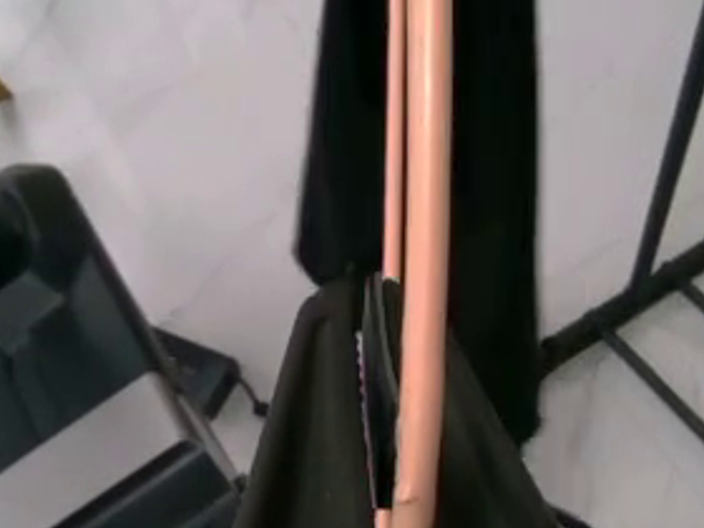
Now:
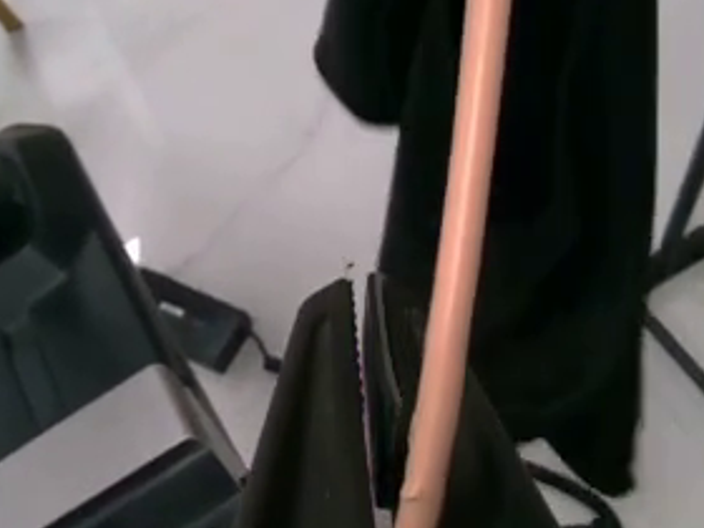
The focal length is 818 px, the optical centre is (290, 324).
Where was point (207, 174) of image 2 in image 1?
[193, 230]
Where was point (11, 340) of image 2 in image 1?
[12, 360]
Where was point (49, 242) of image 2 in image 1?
[46, 268]
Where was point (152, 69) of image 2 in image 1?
[137, 132]
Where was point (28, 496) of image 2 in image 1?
[31, 502]
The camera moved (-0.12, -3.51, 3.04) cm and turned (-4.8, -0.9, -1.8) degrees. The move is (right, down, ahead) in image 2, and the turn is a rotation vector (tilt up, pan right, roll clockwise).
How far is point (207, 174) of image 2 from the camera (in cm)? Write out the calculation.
Same point in image 1: (193, 230)
Lens distortion: small
Without the rotation = (193, 230) rotated by (4.8, 0.9, 1.8) degrees = (209, 157)
Parallax in y = 157 - 174 = -17 px
Pixels from centre = 157 - 324 = -167 px
Depth = (focal length * move down - pixels from centre * move ahead) / parallax = (818 * (-3.51) - (-167) * 3.04) / (-17) = (-2871.18 - (-507.68)) / (-17) = -2363.5 / (-17) = 139.0 cm
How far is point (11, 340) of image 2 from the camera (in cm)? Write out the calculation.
Same point in image 1: (12, 360)
Lens distortion: small
Without the rotation = (12, 360) rotated by (4.8, 0.9, 1.8) degrees = (26, 283)
Parallax in y = 283 - 340 = -57 px
Pixels from centre = 283 - 324 = -41 px
Depth = (focal length * move down - pixels from centre * move ahead) / parallax = (818 * (-3.51) - (-41) * 3.04) / (-57) = (-2871.18 - (-124.64)) / (-57) = -2746.54 / (-57) = 48.2 cm
